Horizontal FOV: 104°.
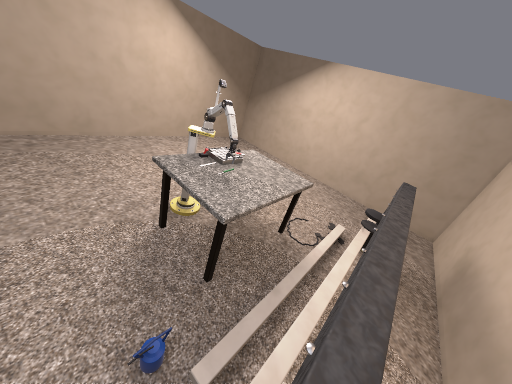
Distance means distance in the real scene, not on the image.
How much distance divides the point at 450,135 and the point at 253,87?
444.1 centimetres

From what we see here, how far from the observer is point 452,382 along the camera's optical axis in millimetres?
1526

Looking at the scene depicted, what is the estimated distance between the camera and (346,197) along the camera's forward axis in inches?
176.44

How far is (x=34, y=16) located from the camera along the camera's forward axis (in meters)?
2.470

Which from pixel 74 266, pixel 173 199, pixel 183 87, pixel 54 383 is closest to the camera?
pixel 54 383

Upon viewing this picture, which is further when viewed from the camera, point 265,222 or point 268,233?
point 265,222

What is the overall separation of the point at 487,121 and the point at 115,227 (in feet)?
17.076

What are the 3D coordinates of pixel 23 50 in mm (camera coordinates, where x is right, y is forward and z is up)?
(-2933, 2538, 1785)

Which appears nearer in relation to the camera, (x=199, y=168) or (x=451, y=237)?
(x=199, y=168)

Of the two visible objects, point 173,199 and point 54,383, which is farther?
point 173,199

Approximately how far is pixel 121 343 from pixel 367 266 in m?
1.504

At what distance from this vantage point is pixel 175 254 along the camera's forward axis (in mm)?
1914

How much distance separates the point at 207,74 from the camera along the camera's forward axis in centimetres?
447.7

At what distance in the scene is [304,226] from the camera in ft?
9.769

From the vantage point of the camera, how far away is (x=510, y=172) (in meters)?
2.770

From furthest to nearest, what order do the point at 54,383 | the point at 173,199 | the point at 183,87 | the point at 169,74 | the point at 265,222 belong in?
the point at 183,87 > the point at 169,74 > the point at 265,222 > the point at 173,199 > the point at 54,383

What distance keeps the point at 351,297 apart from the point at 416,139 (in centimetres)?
406.1

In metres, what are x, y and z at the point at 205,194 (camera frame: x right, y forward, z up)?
(-0.374, 1.492, -0.019)

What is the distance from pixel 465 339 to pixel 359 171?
10.344 feet

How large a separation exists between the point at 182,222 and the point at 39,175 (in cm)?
171.3

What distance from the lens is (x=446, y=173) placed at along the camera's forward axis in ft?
11.324

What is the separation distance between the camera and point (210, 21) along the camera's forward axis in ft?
13.006

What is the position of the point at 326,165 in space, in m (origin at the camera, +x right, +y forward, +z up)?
(1.657, 4.728, 0.623)
